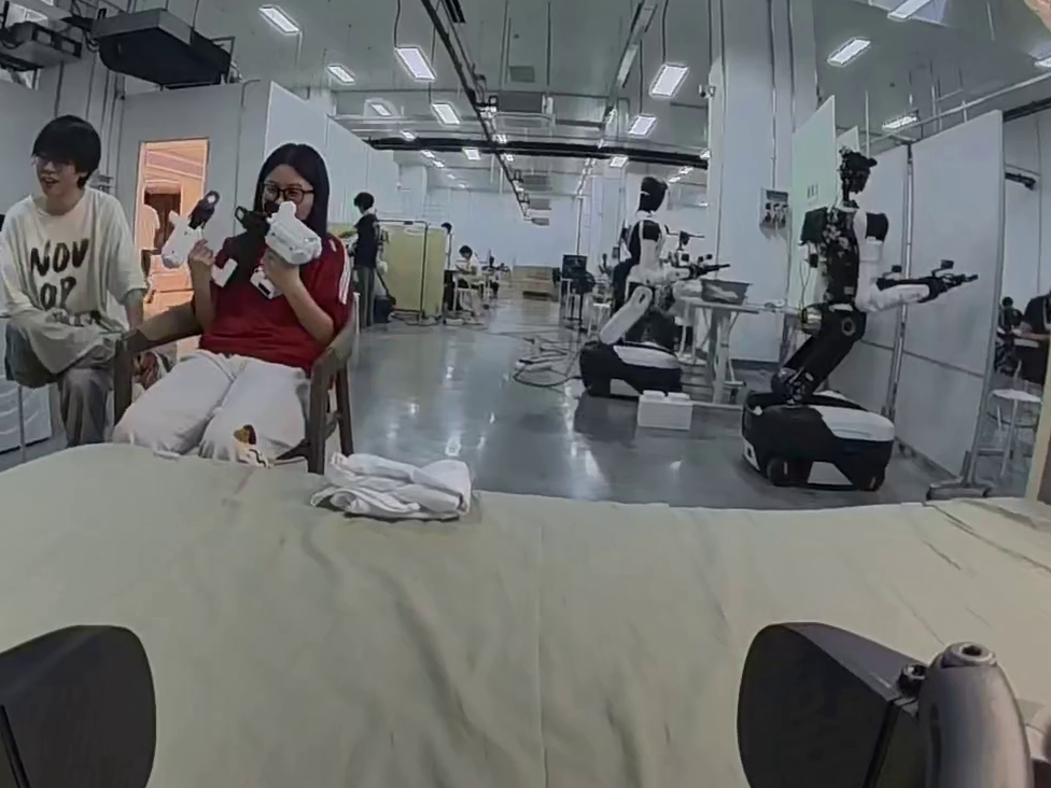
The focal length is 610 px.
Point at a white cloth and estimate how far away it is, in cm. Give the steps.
Pixel: (376, 488)
Edges: (327, 483), (471, 492)
Apparent span = sqrt((471 - 327)^2 + (492 - 483)^2) = 144 px
True span ≈ 22.2 cm
Depth = focal length * true span / apparent span = 610 * 22.2 / 144 = 94.0 cm
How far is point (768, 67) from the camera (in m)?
5.29
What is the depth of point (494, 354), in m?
5.70
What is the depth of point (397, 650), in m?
0.55
